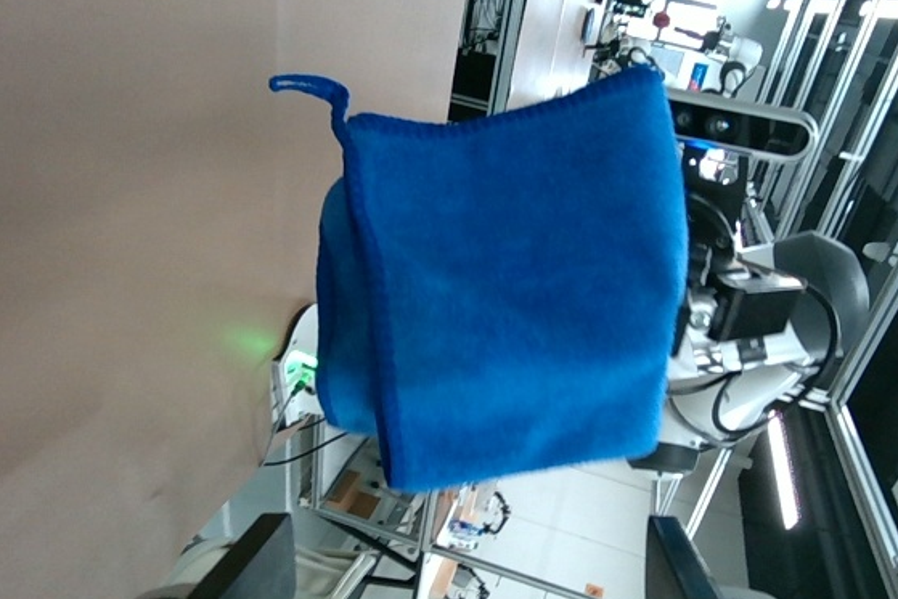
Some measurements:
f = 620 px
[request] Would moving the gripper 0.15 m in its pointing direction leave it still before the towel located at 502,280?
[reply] no
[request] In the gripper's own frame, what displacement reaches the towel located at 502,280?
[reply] 0.007 m right, then 0.071 m up, then 0.078 m forward
